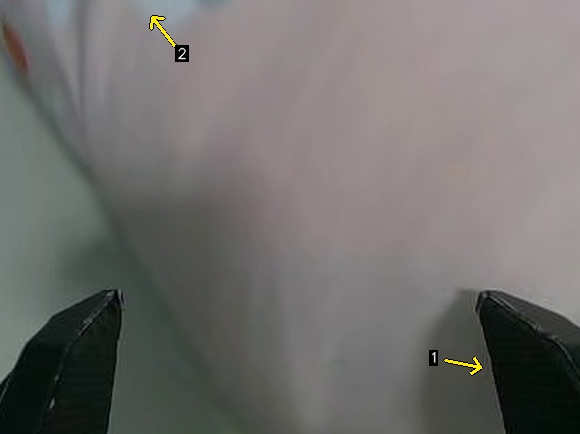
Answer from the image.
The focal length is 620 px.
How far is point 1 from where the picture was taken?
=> Point 1 is at a depth of 11.6 cm.
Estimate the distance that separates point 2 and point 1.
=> The Euclidean distance from point 2 to point 1 measures 12.5 cm.
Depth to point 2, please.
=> Relative to the camera, point 2 sits at a depth of 17.2 cm.
